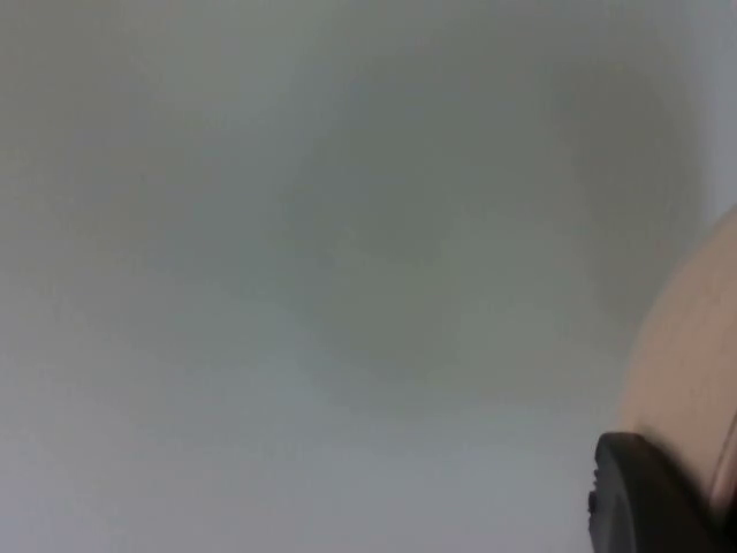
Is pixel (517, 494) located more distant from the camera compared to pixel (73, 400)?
Yes.
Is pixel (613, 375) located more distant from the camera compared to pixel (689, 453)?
Yes.
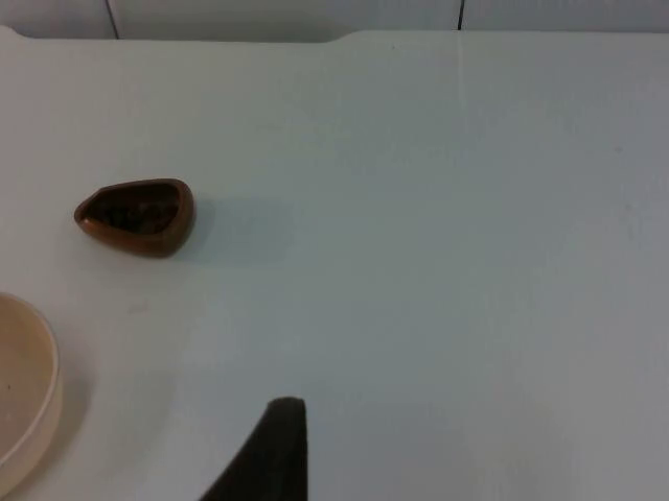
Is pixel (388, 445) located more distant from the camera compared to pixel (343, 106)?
No.
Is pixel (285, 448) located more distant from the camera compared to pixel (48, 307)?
No.
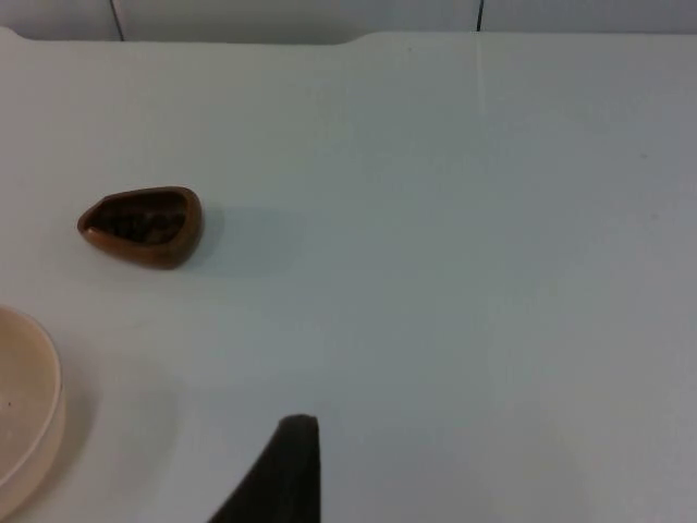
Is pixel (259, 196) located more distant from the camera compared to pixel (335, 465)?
Yes.
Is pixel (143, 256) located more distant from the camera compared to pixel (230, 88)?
No.
